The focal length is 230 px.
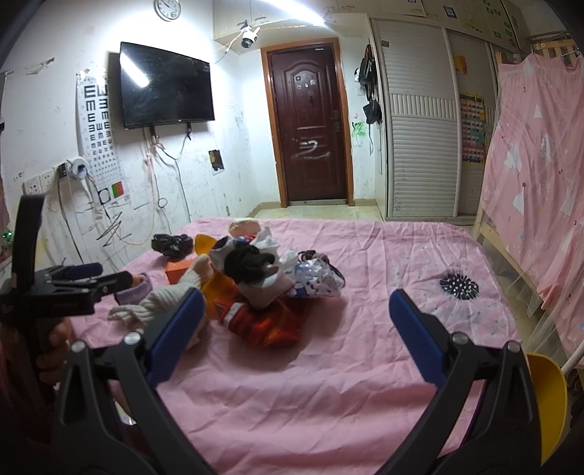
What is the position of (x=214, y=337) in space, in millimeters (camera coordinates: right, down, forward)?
(-79, 104, 191)

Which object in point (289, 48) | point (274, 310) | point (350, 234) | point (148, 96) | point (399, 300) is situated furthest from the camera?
point (289, 48)

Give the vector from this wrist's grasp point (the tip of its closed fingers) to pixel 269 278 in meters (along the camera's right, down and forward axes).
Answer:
(-0.024, 0.006, 0.065)

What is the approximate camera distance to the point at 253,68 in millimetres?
2148

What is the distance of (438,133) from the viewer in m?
1.580

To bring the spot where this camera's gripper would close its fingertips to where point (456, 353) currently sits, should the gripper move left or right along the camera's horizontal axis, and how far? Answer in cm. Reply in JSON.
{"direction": "right", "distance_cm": 5.6}

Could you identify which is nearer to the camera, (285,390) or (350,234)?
(285,390)

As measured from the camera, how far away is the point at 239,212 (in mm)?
2348

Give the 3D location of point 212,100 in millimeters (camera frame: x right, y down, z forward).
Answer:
(-712, -1100, 1582)

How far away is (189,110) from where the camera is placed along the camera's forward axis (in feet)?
4.373

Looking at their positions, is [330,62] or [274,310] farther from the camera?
[330,62]

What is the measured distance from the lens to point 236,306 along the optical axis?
18.3 centimetres

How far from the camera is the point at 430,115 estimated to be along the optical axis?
1.528 m

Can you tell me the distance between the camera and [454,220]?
1858mm

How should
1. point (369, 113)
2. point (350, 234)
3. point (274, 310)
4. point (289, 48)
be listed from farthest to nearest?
point (289, 48) → point (369, 113) → point (350, 234) → point (274, 310)

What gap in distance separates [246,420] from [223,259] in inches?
5.72

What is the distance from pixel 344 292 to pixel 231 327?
129mm

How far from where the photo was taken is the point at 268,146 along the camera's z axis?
8.439 feet

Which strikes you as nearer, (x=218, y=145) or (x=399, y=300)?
(x=399, y=300)

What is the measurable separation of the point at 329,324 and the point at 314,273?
5.2 cm

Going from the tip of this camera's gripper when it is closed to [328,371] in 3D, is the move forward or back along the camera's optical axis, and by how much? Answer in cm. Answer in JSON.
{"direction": "forward", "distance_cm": 2.2}

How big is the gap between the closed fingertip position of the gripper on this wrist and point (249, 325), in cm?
7.1

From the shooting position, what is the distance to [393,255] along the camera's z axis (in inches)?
11.24

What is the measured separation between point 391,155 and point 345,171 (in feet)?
2.810

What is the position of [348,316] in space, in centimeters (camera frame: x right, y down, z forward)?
(5.1, 8.4, 20.5)

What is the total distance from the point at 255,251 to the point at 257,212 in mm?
2632

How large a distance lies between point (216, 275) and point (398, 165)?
1961 mm
